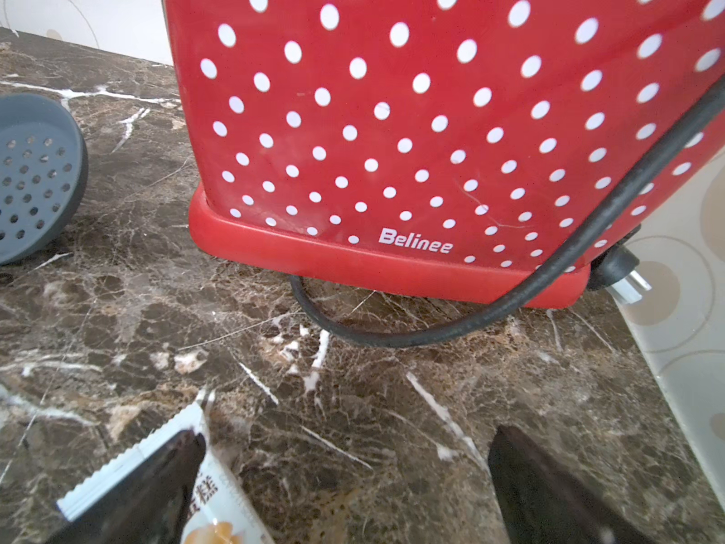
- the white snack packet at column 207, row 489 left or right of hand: Left
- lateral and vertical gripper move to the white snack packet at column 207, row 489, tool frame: Left by 5.8 centimeters, down by 4.3 centimeters
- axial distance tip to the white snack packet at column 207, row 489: 1.1 centimeters
